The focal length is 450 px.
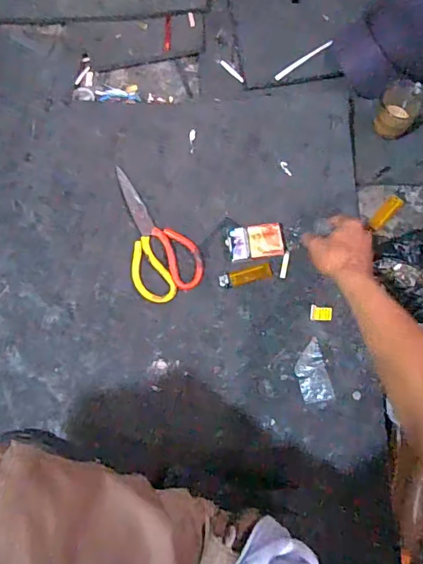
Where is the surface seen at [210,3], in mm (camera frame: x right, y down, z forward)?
(-3, -496, 750)

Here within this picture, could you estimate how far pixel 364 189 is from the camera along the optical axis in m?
0.703

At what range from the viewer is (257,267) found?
0.704 meters

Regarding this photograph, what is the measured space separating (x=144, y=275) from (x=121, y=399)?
0.629 ft

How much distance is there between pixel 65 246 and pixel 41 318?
117mm

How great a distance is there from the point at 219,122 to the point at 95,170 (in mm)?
225

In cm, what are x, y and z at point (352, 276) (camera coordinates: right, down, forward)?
(16.1, -0.7, 50.2)

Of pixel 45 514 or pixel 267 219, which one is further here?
pixel 267 219

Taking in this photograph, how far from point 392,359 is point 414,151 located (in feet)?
1.378

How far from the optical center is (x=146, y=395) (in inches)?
27.76

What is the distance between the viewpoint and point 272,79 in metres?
0.731

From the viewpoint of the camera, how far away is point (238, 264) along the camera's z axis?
2.315 feet

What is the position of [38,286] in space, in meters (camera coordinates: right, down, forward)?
(-0.271, 0.005, 0.723)

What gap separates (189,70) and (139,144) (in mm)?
162

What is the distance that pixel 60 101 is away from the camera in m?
0.746

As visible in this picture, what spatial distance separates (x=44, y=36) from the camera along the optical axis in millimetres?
760

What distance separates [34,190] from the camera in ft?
2.393

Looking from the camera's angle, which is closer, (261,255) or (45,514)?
(45,514)

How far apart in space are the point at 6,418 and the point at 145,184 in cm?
41.4

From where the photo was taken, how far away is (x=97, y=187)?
73.9 centimetres
